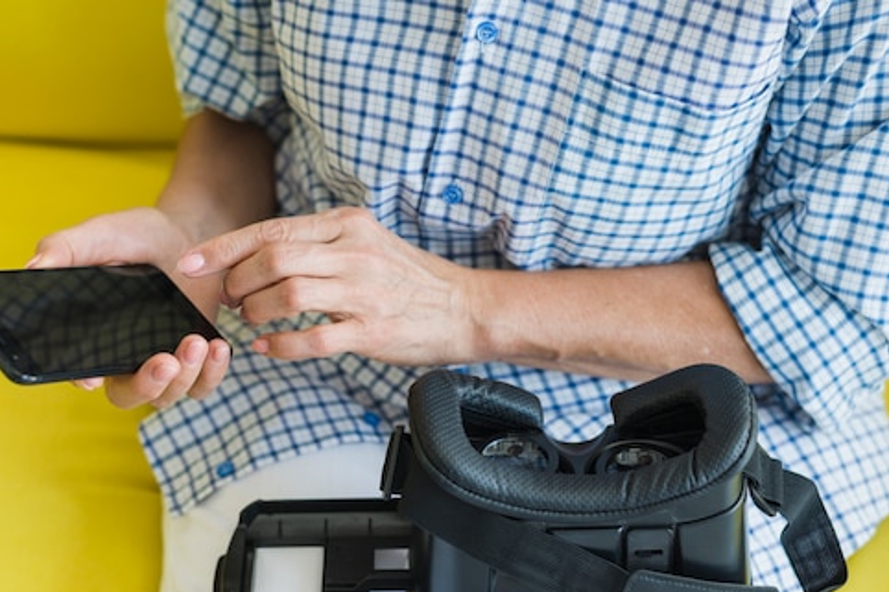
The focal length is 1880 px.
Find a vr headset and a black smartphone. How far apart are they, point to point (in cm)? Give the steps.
Vr headset: at (559, 537), depth ≈ 92.0 cm
Black smartphone: at (74, 318), depth ≈ 102.5 cm
Offset in the image plane ≈ 27.9 cm
Depth offset = 102.5 - 92.0 = 10.5 cm
Straight-line distance = sqrt(offset in the image plane^2 + depth offset^2) = sqrt(27.9^2 + 10.5^2) = 29.8 cm
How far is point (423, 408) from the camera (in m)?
0.931
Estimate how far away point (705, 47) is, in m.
0.983
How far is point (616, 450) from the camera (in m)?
0.951
